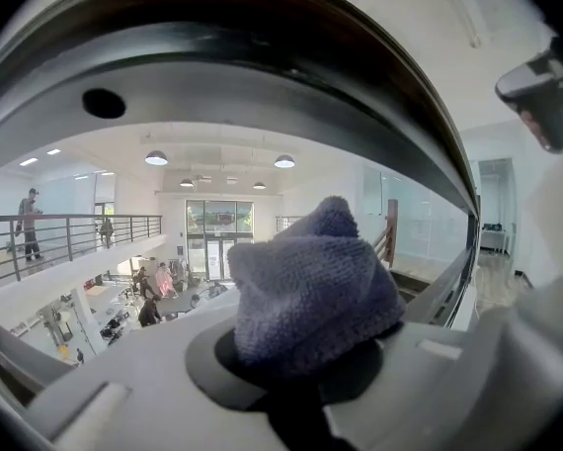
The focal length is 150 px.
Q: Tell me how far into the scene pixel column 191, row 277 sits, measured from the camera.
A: 5.06 m
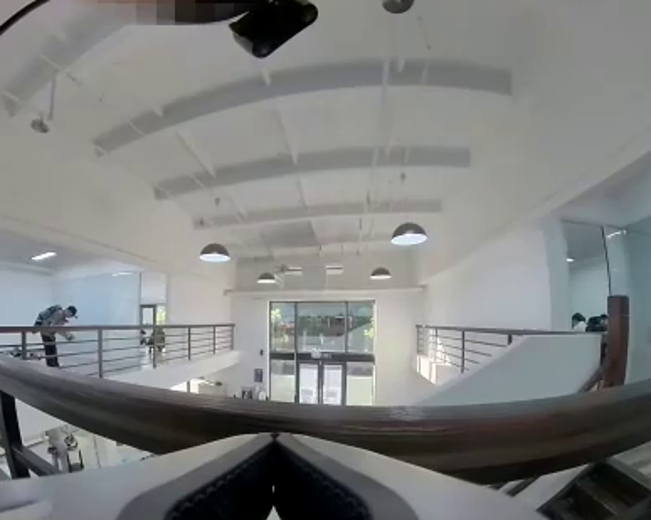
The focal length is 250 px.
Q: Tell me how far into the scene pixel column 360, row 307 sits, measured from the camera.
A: 5.59 m
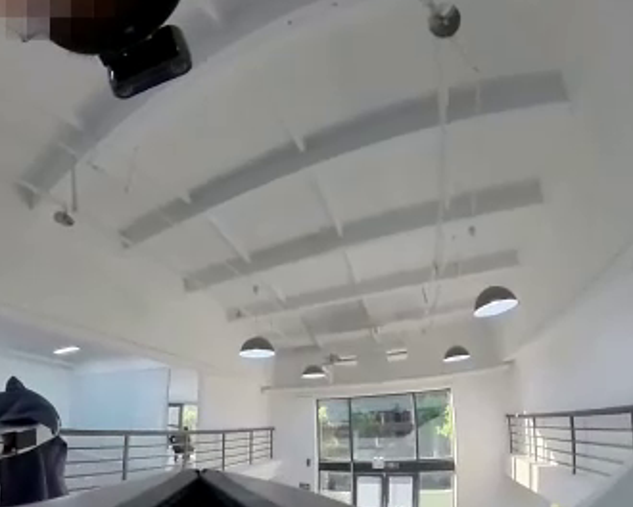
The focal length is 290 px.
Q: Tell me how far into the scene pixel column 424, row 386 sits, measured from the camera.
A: 5.15 m
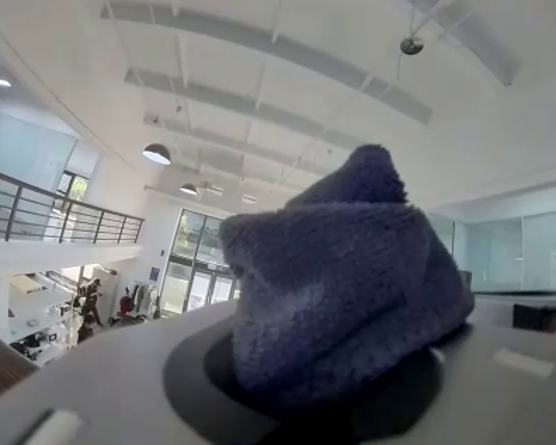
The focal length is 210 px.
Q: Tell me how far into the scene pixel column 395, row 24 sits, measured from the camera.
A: 1.16 m
